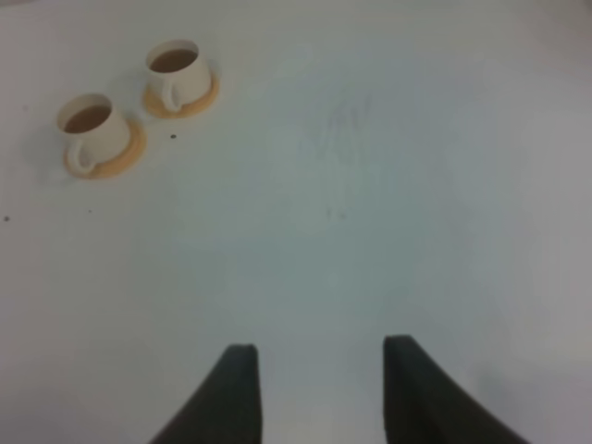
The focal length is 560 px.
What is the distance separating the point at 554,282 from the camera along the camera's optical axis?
1.326 ft

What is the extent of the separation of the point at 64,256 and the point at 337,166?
24.5 cm

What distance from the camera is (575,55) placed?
554 mm

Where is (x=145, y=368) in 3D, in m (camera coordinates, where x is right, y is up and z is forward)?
(-0.105, -0.101, 0.397)

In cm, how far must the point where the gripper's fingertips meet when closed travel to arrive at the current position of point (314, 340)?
28.1

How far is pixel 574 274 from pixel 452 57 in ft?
0.879

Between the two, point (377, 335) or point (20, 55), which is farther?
point (20, 55)

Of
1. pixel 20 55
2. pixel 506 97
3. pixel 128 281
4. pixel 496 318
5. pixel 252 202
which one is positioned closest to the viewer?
pixel 496 318

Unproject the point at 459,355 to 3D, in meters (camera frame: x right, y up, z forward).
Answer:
(0.111, -0.088, 0.378)

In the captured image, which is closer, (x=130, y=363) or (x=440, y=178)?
(x=130, y=363)

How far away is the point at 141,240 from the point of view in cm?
46.9

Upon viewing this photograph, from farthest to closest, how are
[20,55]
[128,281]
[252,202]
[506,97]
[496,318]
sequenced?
[20,55] → [506,97] → [252,202] → [128,281] → [496,318]

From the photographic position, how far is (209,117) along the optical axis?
1.827 feet

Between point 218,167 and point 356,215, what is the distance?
13.9 cm

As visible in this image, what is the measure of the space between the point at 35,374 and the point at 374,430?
24.2 cm

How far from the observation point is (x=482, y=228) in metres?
0.439

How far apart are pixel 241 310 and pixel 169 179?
0.518ft

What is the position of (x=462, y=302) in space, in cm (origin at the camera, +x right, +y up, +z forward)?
(12.1, -5.6, 40.2)

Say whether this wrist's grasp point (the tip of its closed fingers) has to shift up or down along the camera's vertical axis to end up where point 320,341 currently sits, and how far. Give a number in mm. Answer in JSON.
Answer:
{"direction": "down", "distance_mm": 52}

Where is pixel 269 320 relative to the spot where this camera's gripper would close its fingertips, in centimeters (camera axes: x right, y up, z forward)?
(-2.3, -3.9, 29.0)

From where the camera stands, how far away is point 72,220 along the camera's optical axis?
49.0 cm

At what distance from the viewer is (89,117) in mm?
528

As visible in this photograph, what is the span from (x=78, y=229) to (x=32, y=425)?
1.384 ft

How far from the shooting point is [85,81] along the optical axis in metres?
0.613

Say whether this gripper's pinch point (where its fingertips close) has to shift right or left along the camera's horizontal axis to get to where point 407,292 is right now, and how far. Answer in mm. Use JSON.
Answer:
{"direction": "right", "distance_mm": 79}

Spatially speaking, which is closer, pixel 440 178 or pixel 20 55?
pixel 440 178

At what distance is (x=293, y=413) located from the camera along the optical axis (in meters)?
0.366
